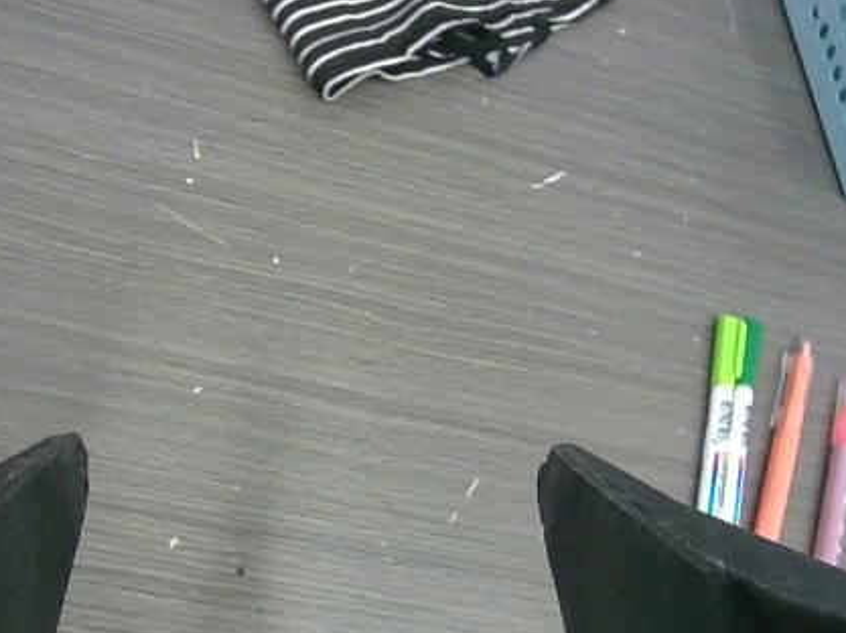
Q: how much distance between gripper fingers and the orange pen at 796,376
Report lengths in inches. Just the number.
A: 14.4
